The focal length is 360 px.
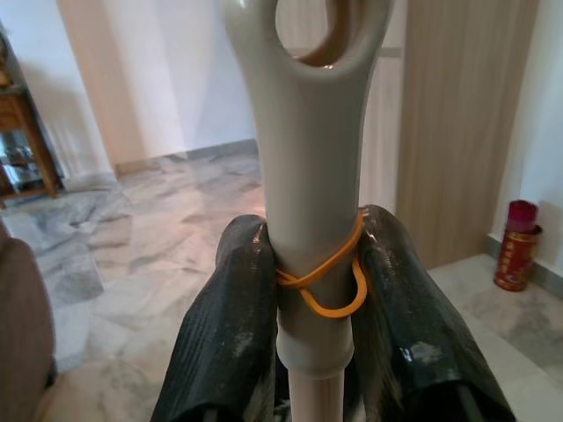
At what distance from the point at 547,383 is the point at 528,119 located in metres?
0.757

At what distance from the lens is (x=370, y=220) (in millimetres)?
78

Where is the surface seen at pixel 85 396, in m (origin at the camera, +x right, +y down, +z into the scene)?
(-0.552, 0.511, 0.980)

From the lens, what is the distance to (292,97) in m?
0.060

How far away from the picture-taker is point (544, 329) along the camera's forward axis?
104.4cm

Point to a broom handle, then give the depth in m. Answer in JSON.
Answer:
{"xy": [309, 175], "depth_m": 0.067}

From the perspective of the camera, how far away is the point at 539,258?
1.171 m

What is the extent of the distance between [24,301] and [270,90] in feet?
3.478

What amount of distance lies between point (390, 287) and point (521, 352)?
1172 millimetres

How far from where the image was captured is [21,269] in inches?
35.18

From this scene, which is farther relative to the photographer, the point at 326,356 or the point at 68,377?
the point at 68,377

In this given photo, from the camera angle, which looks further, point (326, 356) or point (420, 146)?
point (420, 146)

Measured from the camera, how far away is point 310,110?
0.201 feet

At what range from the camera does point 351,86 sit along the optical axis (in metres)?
0.062

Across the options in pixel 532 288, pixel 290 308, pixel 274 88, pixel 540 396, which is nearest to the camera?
pixel 274 88

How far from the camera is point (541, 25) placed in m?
1.011

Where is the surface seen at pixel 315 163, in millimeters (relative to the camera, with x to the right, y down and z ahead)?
(5, -9, 66)

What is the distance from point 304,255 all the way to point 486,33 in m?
1.162
